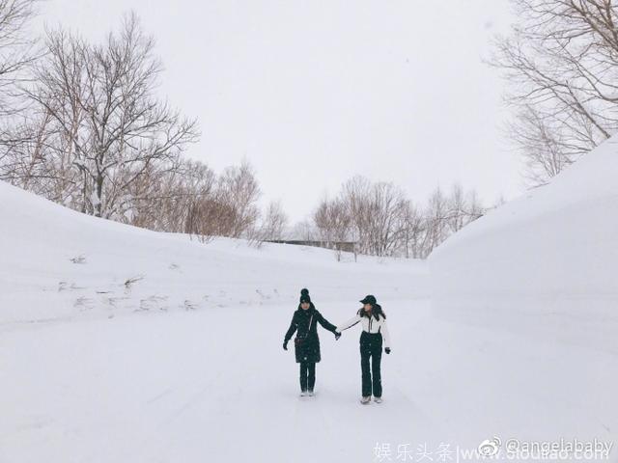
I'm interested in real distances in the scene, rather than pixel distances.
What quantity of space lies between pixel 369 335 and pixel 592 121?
12190mm

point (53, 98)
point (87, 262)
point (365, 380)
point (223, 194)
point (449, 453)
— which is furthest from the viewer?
point (223, 194)

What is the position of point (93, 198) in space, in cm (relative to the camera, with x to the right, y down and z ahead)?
(-1020, -157, 1655)

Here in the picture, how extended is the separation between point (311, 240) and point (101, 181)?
33026 millimetres

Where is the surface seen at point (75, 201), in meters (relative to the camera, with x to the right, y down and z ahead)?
(-13.12, -1.71, 19.70)

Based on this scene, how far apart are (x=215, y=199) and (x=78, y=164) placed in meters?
8.83

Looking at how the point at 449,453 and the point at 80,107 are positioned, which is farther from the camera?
the point at 80,107

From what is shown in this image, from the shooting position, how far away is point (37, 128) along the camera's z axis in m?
16.0

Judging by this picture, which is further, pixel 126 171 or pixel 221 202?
pixel 221 202

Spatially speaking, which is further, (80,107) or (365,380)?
(80,107)

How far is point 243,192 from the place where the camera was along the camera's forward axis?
112 feet

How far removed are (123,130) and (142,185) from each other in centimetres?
346

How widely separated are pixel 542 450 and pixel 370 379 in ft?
7.21

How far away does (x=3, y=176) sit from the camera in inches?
493

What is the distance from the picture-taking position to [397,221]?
43562 millimetres

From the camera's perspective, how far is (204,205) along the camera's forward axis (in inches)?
818

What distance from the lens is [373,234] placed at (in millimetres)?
40188

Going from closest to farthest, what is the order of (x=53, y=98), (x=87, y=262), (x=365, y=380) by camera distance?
(x=365, y=380), (x=87, y=262), (x=53, y=98)

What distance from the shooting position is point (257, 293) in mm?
15211

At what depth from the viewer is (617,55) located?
353 inches

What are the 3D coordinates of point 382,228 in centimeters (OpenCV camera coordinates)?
(865, -40, 4103)

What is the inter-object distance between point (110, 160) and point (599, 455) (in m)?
19.8

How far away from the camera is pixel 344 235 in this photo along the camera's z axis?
37.4 metres
